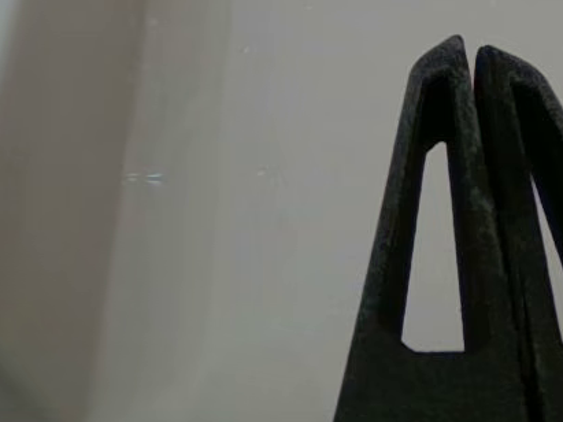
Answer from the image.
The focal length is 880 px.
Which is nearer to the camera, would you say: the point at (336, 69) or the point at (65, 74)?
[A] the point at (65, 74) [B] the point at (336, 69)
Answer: [A] the point at (65, 74)
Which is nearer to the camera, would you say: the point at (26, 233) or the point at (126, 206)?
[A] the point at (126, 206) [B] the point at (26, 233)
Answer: [B] the point at (26, 233)
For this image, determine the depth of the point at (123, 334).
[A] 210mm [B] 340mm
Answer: [A] 210mm
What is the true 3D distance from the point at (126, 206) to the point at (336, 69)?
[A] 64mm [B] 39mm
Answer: [A] 64mm
